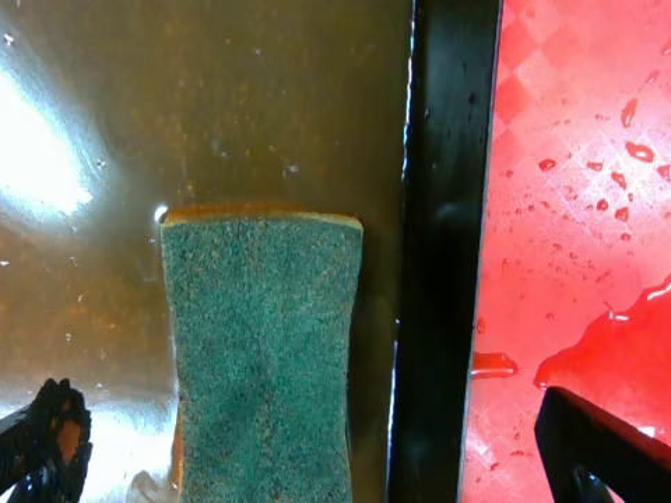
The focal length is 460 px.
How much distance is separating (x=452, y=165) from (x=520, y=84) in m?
0.05

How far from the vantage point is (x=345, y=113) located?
14.1cm

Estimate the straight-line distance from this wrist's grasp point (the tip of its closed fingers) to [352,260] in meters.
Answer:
0.04

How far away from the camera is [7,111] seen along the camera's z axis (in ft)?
0.40

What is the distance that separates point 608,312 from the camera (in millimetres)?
176

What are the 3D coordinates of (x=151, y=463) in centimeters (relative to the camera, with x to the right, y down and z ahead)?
(-6.1, 7.1, 14.8)

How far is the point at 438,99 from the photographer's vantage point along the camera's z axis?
0.13 metres

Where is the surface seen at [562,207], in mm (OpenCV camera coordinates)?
(80, -15, 163)

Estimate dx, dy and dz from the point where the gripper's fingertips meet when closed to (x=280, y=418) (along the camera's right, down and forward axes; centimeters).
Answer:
(-1.0, 1.3, 3.2)

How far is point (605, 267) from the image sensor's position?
0.17 meters

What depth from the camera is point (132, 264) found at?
0.14 meters

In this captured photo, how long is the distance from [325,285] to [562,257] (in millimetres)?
96

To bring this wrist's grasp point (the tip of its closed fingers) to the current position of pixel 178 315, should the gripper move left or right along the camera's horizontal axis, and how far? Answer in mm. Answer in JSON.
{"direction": "left", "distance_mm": 35}

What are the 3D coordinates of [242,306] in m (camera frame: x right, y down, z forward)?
(-0.025, 0.015, 0.119)

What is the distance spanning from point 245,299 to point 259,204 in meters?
0.04

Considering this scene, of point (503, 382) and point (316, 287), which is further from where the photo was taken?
point (503, 382)

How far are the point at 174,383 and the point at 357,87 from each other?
11.0 cm

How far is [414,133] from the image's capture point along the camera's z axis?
0.471 feet

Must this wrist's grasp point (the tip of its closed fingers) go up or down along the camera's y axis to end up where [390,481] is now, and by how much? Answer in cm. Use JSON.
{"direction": "down", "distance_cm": 4.9}

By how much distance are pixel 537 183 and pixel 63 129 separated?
0.497ft

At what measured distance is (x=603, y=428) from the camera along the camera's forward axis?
0.08m

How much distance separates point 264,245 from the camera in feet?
0.38

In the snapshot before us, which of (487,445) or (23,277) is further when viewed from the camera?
(487,445)

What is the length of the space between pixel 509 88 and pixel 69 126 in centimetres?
13.6

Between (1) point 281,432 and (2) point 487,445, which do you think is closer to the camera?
(1) point 281,432
